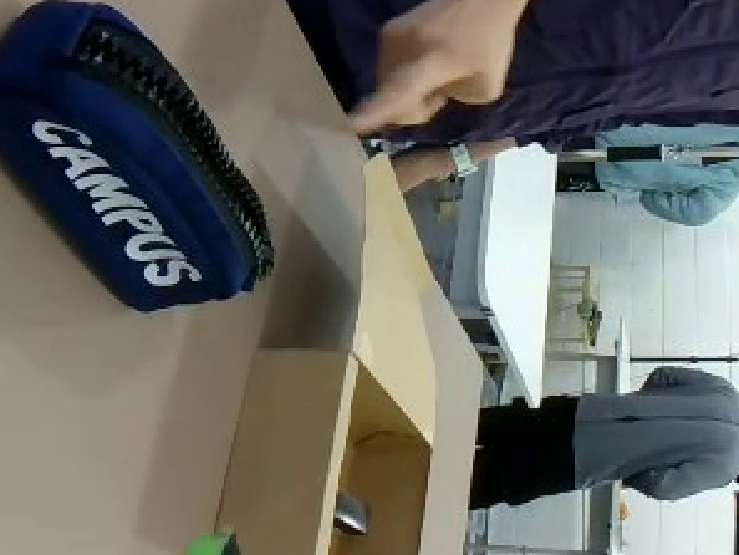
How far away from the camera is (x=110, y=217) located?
0.483m

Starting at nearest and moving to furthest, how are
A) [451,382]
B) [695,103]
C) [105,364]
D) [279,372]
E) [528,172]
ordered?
[105,364], [279,372], [695,103], [451,382], [528,172]

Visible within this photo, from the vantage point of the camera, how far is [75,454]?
0.514 meters

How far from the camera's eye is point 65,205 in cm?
47.8

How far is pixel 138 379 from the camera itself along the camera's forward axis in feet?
1.898

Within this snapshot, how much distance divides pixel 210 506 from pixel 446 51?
0.389 m

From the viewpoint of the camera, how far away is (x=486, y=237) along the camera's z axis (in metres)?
1.518

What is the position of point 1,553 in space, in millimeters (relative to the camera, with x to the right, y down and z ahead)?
(-203, 148, 448)

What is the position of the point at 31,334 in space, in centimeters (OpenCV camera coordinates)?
(-18.9, 3.1, 48.0)

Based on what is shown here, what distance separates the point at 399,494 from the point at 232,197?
1.534 ft

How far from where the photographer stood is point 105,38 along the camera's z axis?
0.417m

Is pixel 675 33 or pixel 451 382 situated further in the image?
pixel 451 382

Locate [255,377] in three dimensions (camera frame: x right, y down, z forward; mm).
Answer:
(-93, 79, 718)

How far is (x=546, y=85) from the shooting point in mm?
915

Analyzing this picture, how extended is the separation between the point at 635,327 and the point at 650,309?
14.1cm

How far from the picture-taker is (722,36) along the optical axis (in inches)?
33.53

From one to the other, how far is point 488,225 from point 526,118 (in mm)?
570

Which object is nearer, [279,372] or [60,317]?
[60,317]

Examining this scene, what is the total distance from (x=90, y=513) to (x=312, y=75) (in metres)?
0.464

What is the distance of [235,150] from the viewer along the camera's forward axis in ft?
2.286

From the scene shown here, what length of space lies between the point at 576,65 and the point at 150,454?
57.3 centimetres

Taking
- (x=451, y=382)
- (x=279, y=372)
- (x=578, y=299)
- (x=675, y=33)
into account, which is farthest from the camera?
(x=578, y=299)
